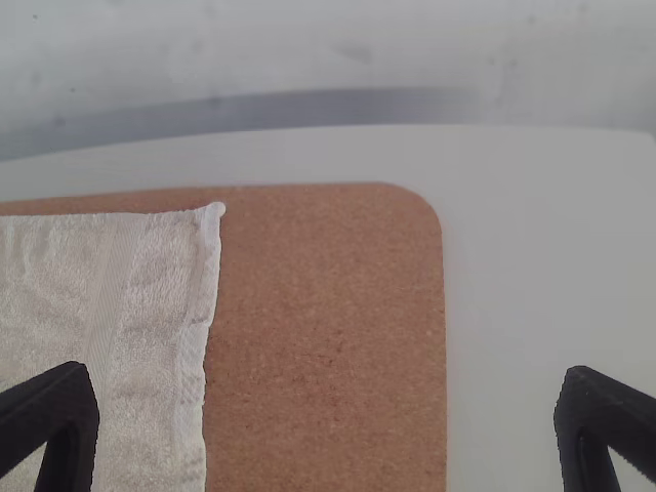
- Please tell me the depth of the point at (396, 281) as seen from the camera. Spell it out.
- thirteen inches
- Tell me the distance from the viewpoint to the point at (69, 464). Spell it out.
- three inches
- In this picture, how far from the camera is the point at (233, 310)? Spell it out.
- thirteen inches
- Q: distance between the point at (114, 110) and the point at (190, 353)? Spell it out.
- twenty-three inches
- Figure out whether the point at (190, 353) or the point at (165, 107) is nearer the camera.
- the point at (190, 353)
